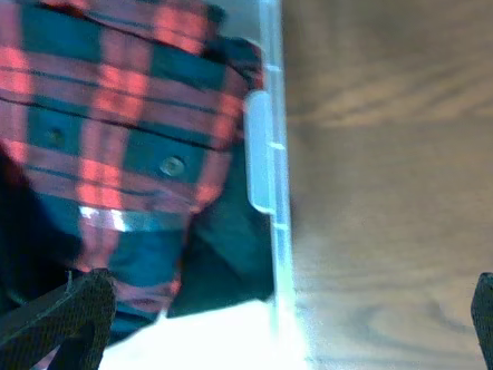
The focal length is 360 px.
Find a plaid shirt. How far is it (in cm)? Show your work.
Location: (114, 80)
Edges: (31, 186), (236, 40)
Size in pixels = sqrt((236 - 31)^2 + (186 - 40)^2) = 252 px
Physical size: about 16.7 cm
Depth = focal length * physical size / size in pixels = 360 * 16.7 / 252 = 23.9 cm
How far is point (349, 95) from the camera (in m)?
0.366
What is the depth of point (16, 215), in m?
0.223
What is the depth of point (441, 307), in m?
0.356
